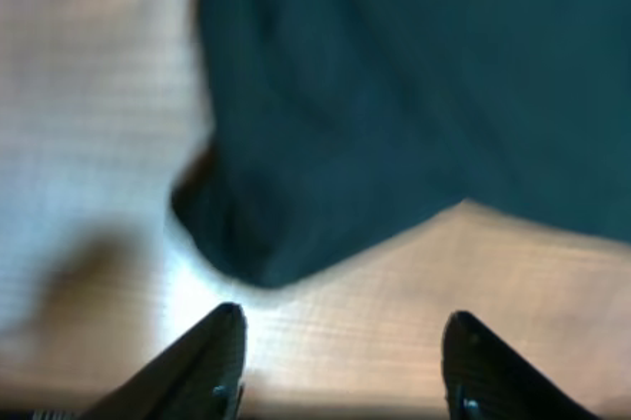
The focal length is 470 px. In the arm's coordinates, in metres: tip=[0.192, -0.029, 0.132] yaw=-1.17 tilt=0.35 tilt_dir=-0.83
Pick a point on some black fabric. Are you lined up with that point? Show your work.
Black fabric: pixel (532, 60)
Spot straight below the gripper: (250, 138)
Error right in the image ≈ 0.159 m
Error up in the image ≈ 0.032 m
Image right, in the arm's axes = (cos(yaw), sin(yaw)) = (cos(-1.17), sin(-1.17)) = (0.390, -0.921)
Image up, in the arm's axes = (-sin(yaw), cos(yaw)) = (0.921, 0.390)
Move = error right × image right + error up × image up = 0.159 × (0.390, -0.921) + 0.032 × (0.921, 0.390) = (0.091, -0.134) m
Target = tip + move = (0.192, -0.029) + (0.091, -0.134) = (0.283, -0.163) m
Length of the move = √(0.091² + (-0.134)²) = 0.162 m
Lined up (within 0.02 m)? 0.162 ≥ 0.02, so no
